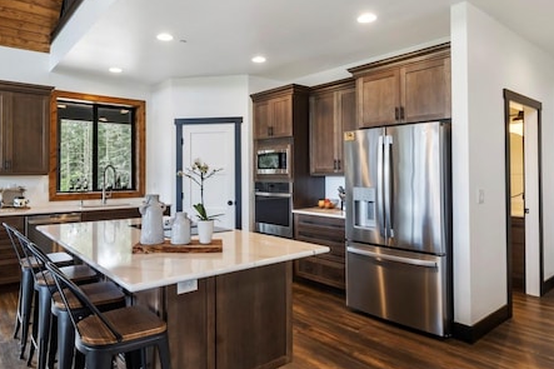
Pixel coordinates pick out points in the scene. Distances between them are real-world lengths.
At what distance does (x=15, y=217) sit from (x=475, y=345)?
15.2 feet

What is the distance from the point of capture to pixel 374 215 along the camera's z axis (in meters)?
3.61

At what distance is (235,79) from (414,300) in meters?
3.53

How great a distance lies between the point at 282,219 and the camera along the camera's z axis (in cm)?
487

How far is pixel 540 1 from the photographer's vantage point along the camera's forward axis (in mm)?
3224

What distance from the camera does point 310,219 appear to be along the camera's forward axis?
4563 mm

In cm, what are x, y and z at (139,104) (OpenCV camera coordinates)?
(-208, -121, 568)

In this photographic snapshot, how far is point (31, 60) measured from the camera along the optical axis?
4695mm

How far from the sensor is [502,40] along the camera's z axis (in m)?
3.70

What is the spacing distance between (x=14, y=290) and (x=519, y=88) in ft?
19.0

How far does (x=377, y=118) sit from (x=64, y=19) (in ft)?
11.8

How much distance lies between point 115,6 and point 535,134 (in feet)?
14.6

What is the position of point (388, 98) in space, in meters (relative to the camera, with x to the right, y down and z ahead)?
(1.02, -0.81, 3.74)

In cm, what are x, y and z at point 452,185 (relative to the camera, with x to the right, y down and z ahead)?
(140, 1, 330)

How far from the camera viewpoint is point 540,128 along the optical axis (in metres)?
4.56

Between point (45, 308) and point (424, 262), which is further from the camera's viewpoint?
point (424, 262)

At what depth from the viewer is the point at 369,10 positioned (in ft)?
10.7

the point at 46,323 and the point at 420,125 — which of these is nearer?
the point at 46,323

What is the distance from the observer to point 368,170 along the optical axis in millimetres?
3642

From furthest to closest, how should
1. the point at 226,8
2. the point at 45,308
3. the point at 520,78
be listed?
1. the point at 520,78
2. the point at 226,8
3. the point at 45,308

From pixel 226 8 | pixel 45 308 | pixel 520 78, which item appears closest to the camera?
pixel 45 308

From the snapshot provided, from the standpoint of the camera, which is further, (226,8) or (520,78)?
(520,78)

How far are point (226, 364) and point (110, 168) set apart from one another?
4188 millimetres
